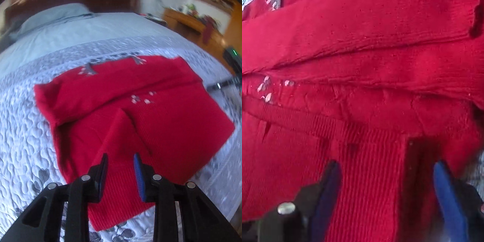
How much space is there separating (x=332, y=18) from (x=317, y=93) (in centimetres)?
8.2

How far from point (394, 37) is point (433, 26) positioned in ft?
0.11

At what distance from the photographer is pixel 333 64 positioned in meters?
0.20

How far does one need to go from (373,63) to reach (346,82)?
1.11 inches

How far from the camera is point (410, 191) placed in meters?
0.14

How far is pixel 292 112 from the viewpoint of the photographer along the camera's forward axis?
0.23 metres

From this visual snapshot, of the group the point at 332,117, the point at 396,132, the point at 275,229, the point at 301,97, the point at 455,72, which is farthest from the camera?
the point at 301,97

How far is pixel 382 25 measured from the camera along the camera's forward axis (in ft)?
0.61

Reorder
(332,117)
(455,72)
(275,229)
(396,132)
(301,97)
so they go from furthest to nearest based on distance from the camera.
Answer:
(301,97), (332,117), (396,132), (455,72), (275,229)

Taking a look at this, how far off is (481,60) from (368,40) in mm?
102

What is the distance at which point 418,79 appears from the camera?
0.15 metres

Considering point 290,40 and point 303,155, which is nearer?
point 303,155

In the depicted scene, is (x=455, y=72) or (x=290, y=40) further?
(x=290, y=40)

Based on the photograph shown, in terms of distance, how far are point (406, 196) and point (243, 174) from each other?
204 millimetres

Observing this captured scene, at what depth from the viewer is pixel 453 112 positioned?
0.448 feet

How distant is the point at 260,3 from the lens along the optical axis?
0.35 meters

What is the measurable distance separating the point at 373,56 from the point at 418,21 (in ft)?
0.16

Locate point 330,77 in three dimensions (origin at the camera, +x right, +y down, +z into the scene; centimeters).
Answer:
(-2.9, -3.8, 20.1)

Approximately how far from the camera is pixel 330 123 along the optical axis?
0.20 meters

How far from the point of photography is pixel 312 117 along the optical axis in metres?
0.21

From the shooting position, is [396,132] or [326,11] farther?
[326,11]

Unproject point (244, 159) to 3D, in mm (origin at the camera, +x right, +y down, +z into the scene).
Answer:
(-148, 48, 255)

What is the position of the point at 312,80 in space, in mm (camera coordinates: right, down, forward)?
(-49, -38, 215)
